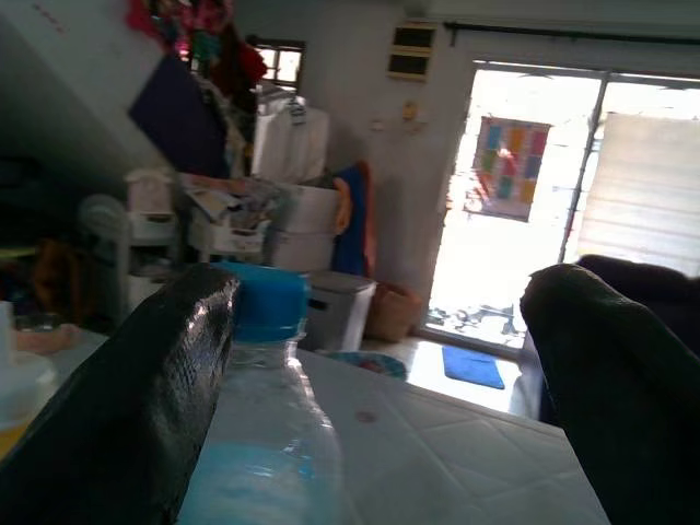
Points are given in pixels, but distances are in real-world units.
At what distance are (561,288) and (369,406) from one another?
462 millimetres

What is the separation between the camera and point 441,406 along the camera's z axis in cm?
54.9

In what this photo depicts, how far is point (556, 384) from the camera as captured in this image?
0.282ft

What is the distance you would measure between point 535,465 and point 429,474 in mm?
124

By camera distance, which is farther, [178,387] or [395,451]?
[395,451]

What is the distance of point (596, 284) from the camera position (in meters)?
0.085

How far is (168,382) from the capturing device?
0.201 ft

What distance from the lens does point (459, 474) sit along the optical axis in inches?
16.37

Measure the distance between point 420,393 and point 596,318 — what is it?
528 millimetres

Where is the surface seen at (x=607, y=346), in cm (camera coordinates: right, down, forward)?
(4.3, 1.5, 7.2)

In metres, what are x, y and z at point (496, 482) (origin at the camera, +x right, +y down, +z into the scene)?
(0.139, 0.213, 0.411)

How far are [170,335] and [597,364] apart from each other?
70 millimetres

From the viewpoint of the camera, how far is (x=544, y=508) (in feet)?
1.261

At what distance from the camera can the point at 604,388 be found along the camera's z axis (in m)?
0.072

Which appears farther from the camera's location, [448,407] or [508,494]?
[448,407]

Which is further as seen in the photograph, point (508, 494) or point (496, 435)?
point (496, 435)

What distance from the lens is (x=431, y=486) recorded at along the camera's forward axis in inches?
15.47

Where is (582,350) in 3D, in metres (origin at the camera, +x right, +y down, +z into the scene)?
(0.042, 0.017, 0.079)

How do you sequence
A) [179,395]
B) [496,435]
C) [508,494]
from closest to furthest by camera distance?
[179,395], [508,494], [496,435]

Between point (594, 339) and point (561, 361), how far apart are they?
0.035 ft

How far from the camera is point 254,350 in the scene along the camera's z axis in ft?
0.360

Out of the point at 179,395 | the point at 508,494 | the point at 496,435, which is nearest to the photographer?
the point at 179,395
